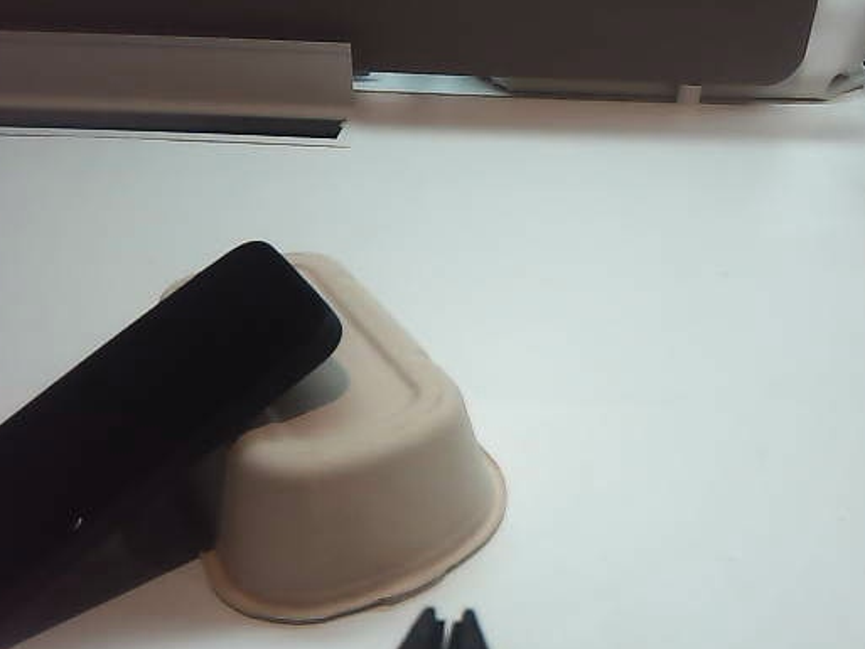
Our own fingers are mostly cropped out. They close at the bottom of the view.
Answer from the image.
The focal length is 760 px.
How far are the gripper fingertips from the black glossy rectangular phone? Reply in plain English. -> Distance from the fingertips to the black glossy rectangular phone: 19 centimetres.
